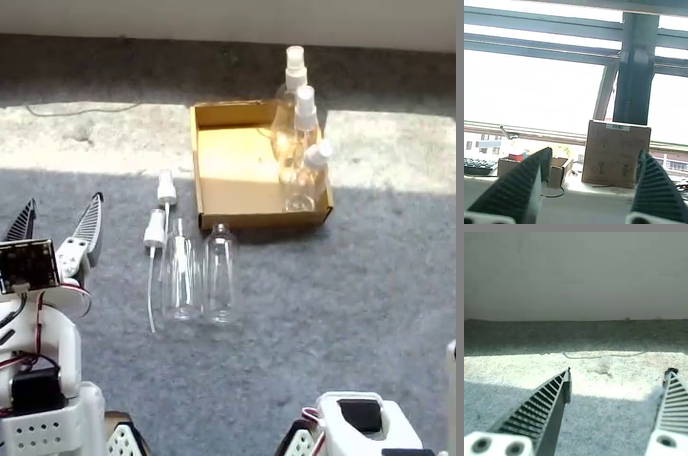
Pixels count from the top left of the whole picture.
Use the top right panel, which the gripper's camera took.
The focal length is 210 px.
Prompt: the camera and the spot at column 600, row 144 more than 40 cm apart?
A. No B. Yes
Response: B

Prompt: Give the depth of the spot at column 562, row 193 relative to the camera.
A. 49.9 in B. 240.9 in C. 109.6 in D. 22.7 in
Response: D

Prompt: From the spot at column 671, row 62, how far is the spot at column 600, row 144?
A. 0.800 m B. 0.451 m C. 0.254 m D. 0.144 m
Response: B

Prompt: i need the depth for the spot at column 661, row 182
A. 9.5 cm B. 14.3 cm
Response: A

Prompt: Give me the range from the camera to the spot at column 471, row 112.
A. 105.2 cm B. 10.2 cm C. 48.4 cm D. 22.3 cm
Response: A

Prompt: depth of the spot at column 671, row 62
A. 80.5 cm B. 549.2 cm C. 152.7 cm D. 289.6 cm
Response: A

